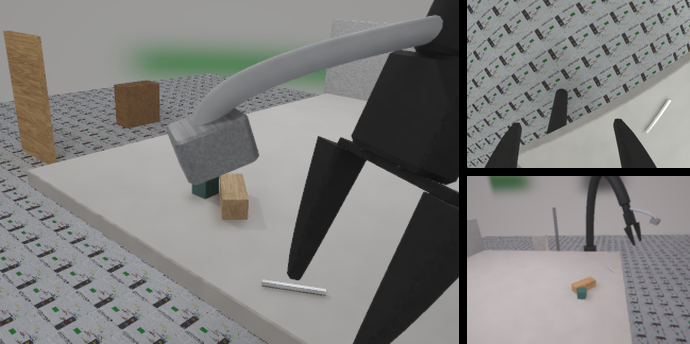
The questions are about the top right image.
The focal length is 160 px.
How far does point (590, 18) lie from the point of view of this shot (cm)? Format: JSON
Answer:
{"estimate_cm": 98.9}
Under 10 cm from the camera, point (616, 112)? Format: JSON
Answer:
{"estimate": false}
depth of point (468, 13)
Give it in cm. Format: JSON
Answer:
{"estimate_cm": 90.5}
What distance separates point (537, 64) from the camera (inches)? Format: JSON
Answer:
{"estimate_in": 42.1}
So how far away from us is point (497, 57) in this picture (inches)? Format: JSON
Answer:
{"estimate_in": 40.7}
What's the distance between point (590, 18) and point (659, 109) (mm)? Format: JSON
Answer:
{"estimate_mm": 876}
